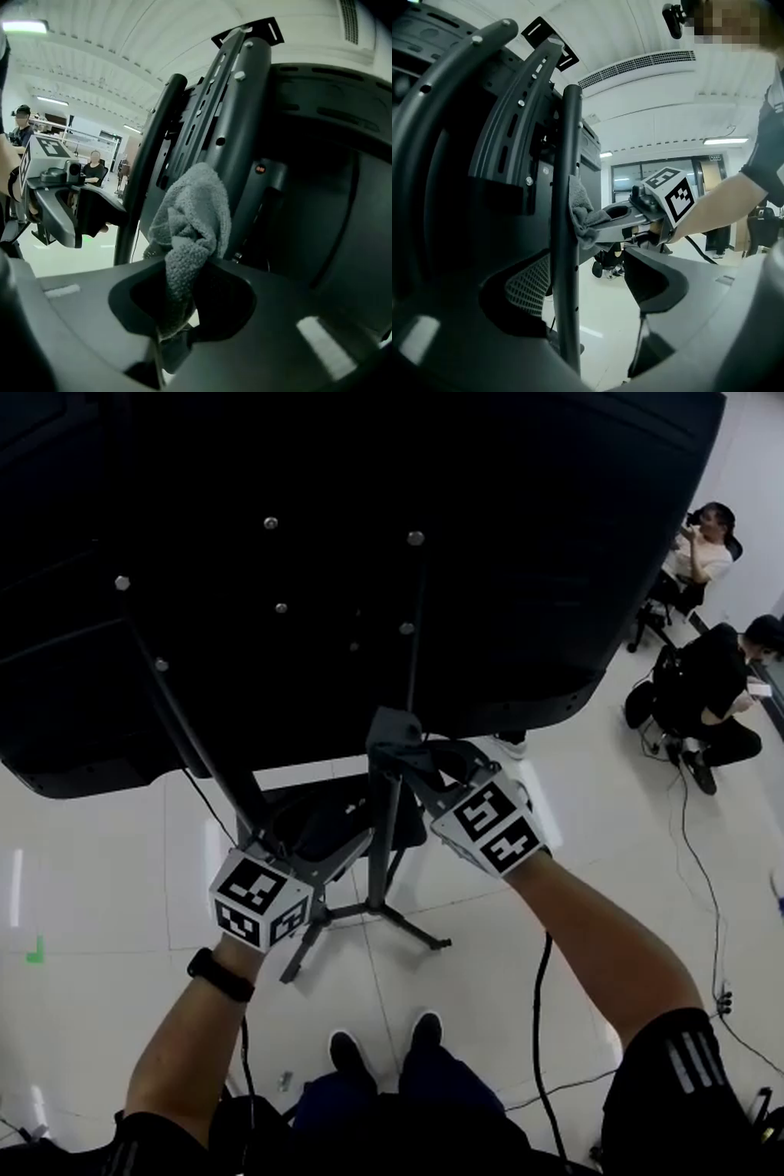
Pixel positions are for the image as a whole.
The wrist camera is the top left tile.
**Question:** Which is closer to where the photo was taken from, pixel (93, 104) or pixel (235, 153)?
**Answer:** pixel (235, 153)

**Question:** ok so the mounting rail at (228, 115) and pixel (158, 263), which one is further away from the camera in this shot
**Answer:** mounting rail at (228, 115)

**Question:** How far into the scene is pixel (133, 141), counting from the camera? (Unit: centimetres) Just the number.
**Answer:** 464.0

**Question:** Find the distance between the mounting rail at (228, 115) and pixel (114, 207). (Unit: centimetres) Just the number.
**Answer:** 19.4

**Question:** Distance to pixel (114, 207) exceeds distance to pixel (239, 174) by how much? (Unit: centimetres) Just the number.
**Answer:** 3.1

